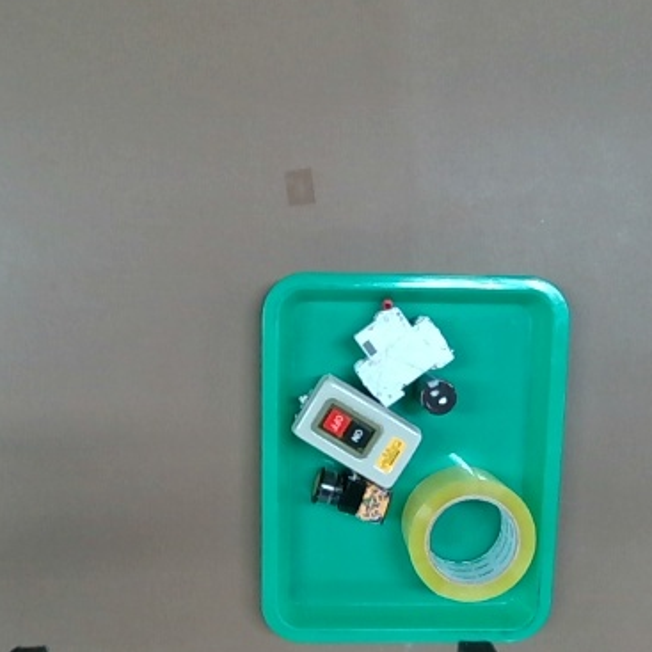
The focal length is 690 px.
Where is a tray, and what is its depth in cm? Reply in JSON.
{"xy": [340, 580], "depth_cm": 64.7}
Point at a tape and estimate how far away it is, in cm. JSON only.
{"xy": [475, 580], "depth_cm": 61.2}
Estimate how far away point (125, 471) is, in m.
0.63
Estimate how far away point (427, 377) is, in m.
0.62
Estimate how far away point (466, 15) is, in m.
0.58
